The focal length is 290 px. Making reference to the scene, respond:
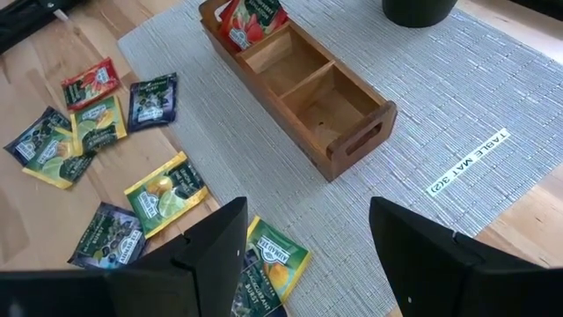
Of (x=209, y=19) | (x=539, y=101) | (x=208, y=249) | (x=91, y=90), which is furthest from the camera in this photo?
(x=91, y=90)

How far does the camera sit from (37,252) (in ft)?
0.975

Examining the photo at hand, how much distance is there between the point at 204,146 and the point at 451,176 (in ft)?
0.828

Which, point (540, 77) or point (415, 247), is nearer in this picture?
point (415, 247)

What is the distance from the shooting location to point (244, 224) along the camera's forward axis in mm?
96

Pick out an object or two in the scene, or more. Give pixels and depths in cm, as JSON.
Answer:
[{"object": "red tea packet", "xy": [251, 20], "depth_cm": 31.9}]

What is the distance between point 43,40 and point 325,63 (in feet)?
1.557

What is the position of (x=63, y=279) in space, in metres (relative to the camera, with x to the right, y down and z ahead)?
(-0.027, 0.014, 0.033)

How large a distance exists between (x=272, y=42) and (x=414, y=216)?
0.275 meters

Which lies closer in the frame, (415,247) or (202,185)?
(415,247)

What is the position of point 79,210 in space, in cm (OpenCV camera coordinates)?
(-23.0, 5.7, 31.0)

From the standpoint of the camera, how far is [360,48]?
339 mm

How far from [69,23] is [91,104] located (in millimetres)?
198

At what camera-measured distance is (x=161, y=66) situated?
0.384 metres

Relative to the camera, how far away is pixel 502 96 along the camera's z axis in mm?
283

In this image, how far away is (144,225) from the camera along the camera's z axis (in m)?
0.286

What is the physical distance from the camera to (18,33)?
17.91 inches

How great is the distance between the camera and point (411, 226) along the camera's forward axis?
0.077m
